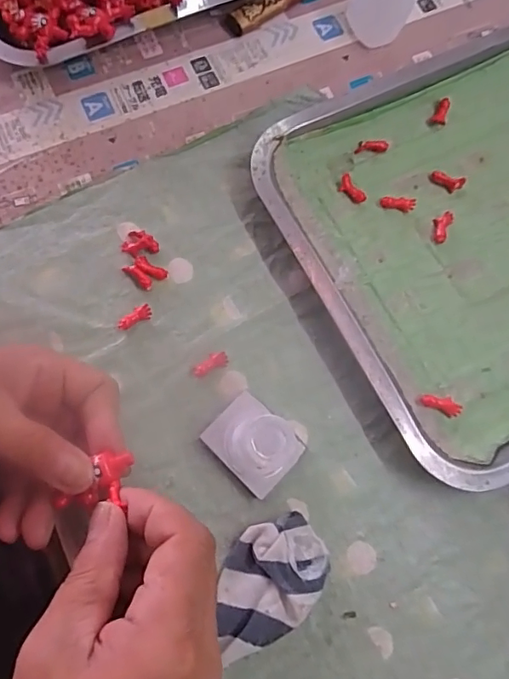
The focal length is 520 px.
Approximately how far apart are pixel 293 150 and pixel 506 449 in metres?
0.228

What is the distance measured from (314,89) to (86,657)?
14.71 inches

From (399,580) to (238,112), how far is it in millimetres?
319

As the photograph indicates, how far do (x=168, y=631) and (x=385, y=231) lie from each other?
0.280 m

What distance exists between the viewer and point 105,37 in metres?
0.333

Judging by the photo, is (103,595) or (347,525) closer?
(103,595)

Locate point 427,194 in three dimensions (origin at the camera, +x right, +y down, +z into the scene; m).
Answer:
(0.115, -0.103, 0.385)

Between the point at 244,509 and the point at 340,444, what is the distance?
0.071m

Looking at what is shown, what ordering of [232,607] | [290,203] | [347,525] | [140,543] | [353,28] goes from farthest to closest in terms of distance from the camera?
[353,28]
[290,203]
[347,525]
[232,607]
[140,543]

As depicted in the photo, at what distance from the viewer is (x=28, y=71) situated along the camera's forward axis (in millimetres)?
344

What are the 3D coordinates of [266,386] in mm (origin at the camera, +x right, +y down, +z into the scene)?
(3, 28, 329)

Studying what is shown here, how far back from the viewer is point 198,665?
0.194 metres

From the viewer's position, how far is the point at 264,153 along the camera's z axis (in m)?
0.343

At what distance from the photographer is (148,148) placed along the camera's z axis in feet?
1.156

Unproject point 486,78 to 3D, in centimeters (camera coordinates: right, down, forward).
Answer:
(16.2, -19.2, 40.6)

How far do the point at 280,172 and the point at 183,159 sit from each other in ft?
0.221

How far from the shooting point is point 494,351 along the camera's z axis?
365 millimetres

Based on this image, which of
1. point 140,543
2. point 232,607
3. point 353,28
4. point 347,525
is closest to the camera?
point 140,543

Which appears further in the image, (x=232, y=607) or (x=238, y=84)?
(x=238, y=84)

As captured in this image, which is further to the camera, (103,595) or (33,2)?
(33,2)

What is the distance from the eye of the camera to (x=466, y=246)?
14.95 inches

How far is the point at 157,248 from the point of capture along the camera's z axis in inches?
13.07

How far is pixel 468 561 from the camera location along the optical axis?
1.081ft
